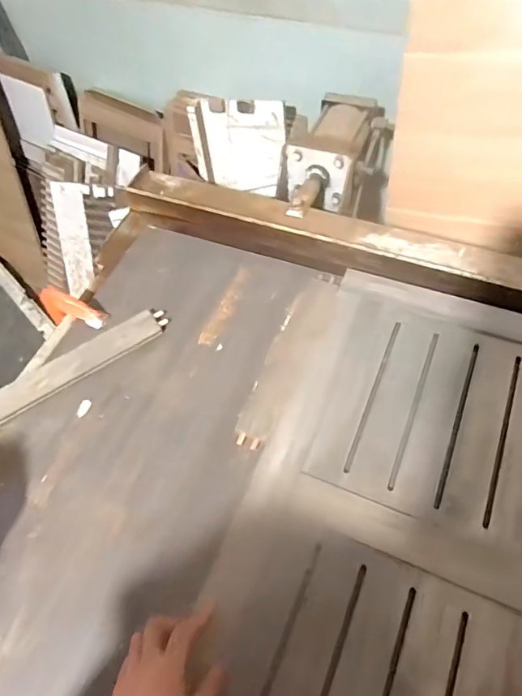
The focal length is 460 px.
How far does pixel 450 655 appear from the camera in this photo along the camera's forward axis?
0.516 meters

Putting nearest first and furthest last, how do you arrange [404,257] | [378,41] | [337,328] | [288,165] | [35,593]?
1. [35,593]
2. [337,328]
3. [404,257]
4. [288,165]
5. [378,41]

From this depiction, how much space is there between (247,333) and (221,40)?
1392 millimetres

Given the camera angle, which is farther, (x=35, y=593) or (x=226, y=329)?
(x=226, y=329)

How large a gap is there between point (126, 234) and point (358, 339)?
0.506m

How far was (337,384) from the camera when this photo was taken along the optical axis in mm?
687

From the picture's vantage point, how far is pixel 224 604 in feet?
1.754

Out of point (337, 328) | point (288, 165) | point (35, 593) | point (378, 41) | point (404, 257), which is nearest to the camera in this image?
point (35, 593)

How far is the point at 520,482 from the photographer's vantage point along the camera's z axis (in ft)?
1.957

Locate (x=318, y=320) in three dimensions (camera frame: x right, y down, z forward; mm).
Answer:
(92, -45, 744)

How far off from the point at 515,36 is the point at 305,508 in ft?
3.008

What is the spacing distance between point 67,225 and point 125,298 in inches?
33.74

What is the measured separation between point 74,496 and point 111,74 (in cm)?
165.9

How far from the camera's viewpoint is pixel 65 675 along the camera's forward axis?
53.7 centimetres

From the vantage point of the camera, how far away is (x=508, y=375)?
66.9cm

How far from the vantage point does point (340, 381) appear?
69.0 cm

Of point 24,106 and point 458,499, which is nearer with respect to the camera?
point 458,499

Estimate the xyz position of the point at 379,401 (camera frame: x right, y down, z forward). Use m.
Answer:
(0.173, 0.079, 0.677)

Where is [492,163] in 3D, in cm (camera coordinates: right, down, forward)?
(48.0, -38.3, 96.9)

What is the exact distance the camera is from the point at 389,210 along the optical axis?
1.109m

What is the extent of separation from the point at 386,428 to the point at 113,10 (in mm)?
1718

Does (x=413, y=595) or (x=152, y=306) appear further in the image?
(x=152, y=306)

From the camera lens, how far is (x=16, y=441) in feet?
2.246
